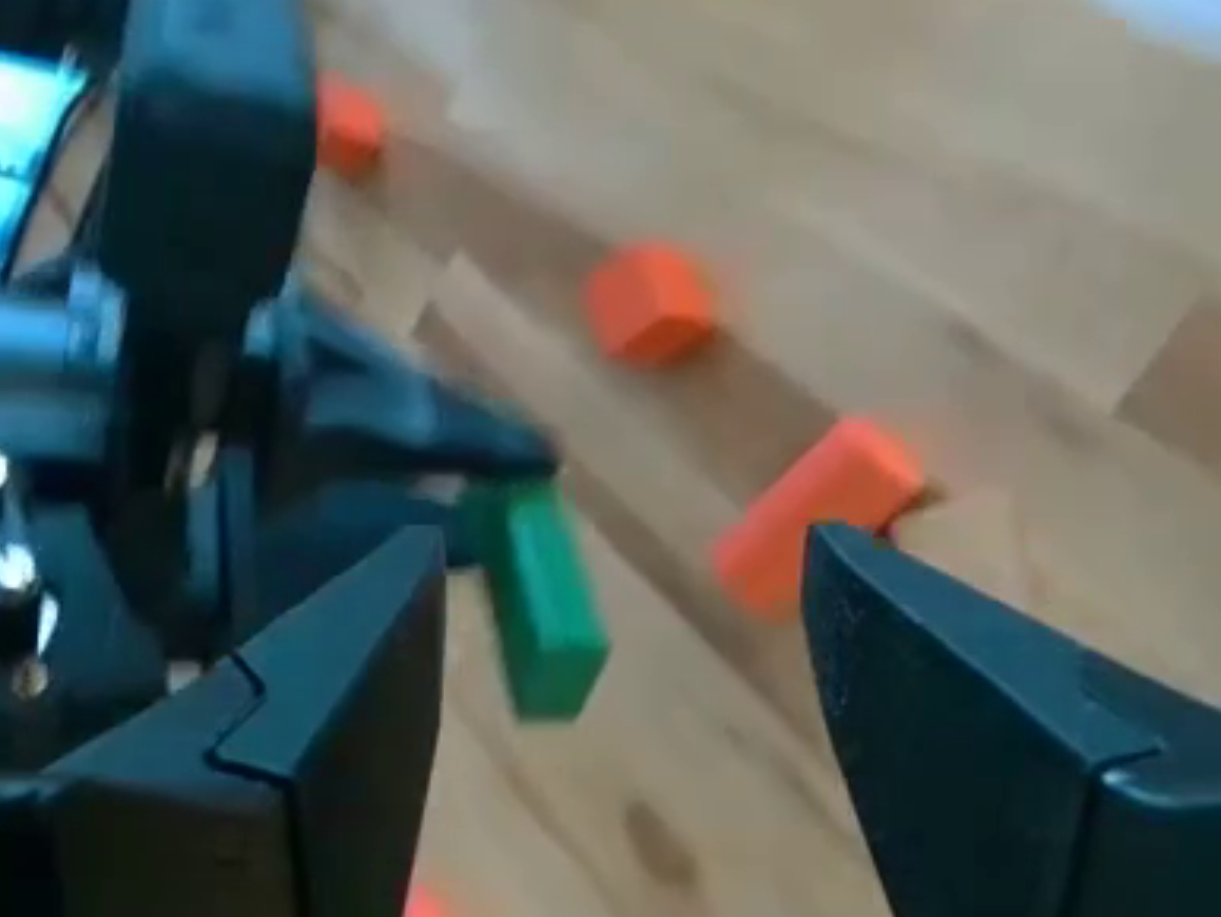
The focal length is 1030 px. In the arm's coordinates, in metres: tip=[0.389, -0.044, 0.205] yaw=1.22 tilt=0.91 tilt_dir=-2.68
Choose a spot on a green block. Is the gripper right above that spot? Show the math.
Green block: pixel (542, 596)
Spot straight below the gripper: (1149, 595)
Offset right in the picture ~ -0.069 m
Offset up in the picture ~ -0.002 m
Picture right, in the arm's axes = (cos(yaw), sin(yaw)) = (cos(1.22), sin(1.22)) = (0.344, 0.939)
Picture up, in the arm's axes = (-sin(yaw), cos(yaw)) = (-0.939, 0.344)
Move = offset right * picture right + offset up * picture up = -0.069 * (0.344, 0.939) + (-0.002) * (-0.939, 0.344) = (-0.022, -0.065) m
New position = tip + move = (0.389, -0.044) + (-0.022, -0.065) = (0.367, -0.109) m
Length of the move = sqrt((-0.022)**2 + (-0.065)**2) = 0.069 m
Lined up (within 0.02 m)? 0.069 >= 0.02, so no
